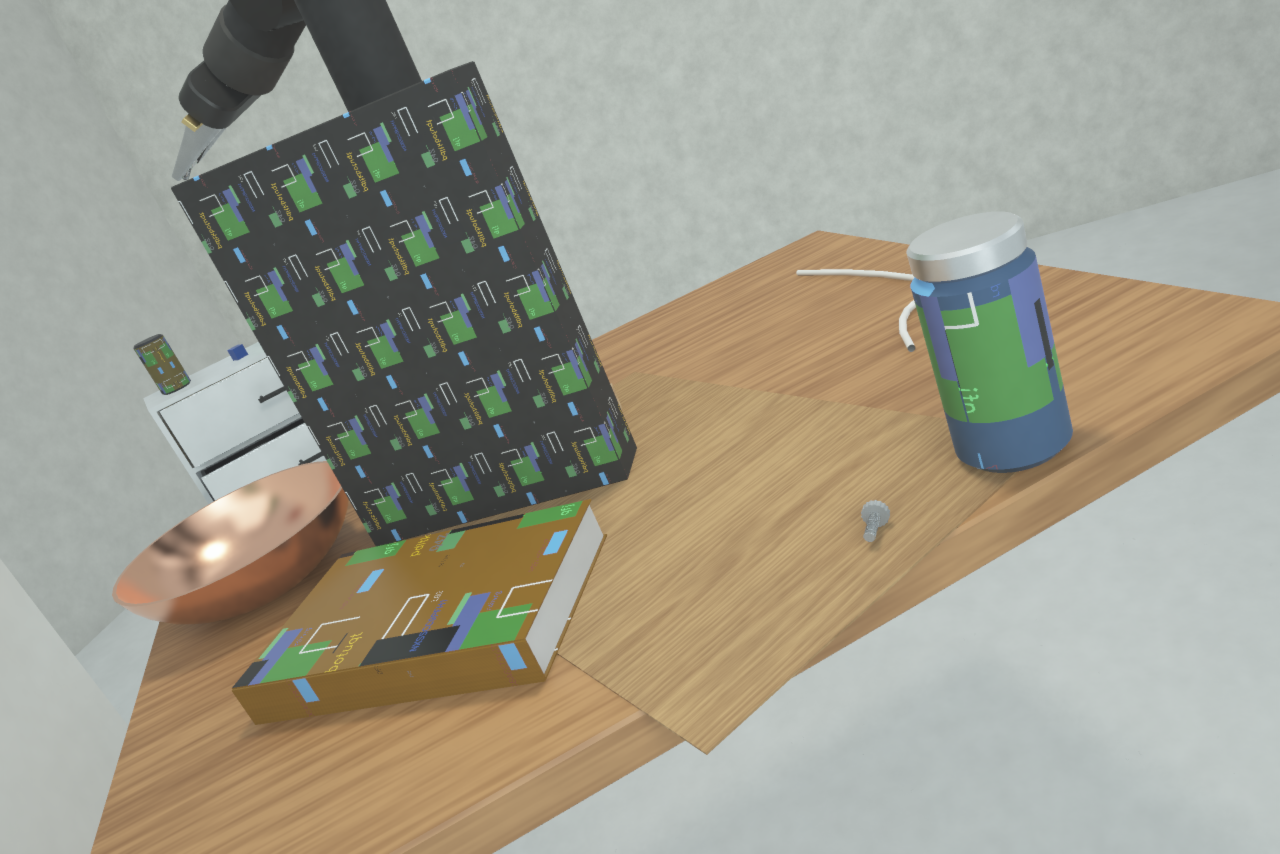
Prompt: How far away does the bolt at 874,518 sit from the point where this was shot?
Response: 48.3 centimetres

Prompt: Which of these two is further from the camera: point 937,303, the box at 416,310?
Response: the box at 416,310

Prompt: Give me the depth of the bowl at 236,544.
Response: 77.8 centimetres

Prompt: Say which is more distant from the camera: the book at 429,618 or point 789,130.
Response: point 789,130

Prompt: Guess how far point 508,509 is from the lens.
Response: 67.7 centimetres

Prompt: What's the depth of point 570,469 in this frame?
Response: 65.5 centimetres

Prompt: Say whether point 787,352 sits closer to the lens than point 181,806 does.
Response: no

